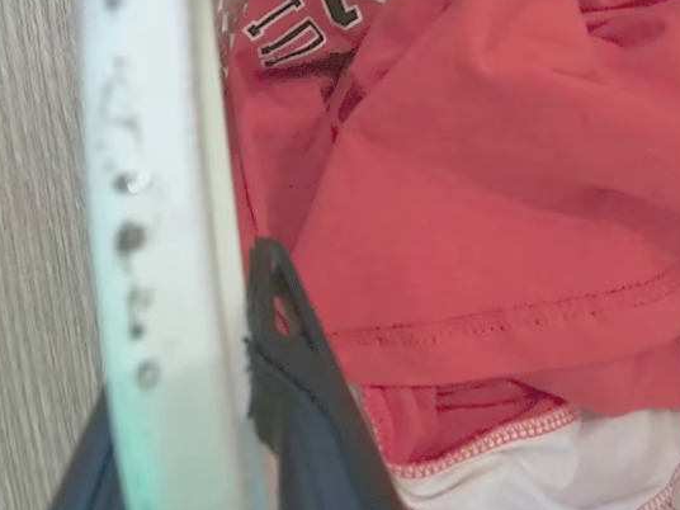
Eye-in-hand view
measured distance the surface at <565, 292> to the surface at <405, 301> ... 3.9 cm
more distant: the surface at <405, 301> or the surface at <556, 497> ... The surface at <556, 497>
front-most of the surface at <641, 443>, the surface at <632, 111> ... The surface at <632, 111>
